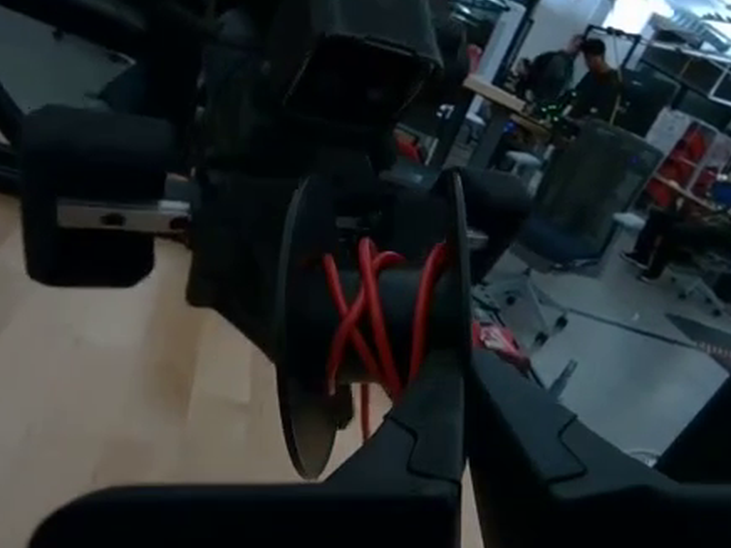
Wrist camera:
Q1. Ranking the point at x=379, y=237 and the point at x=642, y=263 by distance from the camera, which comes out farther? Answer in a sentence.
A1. When the point at x=379, y=237 and the point at x=642, y=263 are compared by camera distance, the farther is the point at x=642, y=263.

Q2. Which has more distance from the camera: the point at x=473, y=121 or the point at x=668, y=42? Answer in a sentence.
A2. Comparing how far the point at x=668, y=42 and the point at x=473, y=121 are from the camera, the farther is the point at x=668, y=42.

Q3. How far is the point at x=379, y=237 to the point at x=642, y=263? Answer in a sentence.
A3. The distance from the point at x=379, y=237 to the point at x=642, y=263 is 5.0 m.

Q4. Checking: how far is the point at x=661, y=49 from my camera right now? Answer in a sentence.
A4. The camera sees the point at x=661, y=49 at a depth of 4.9 m.

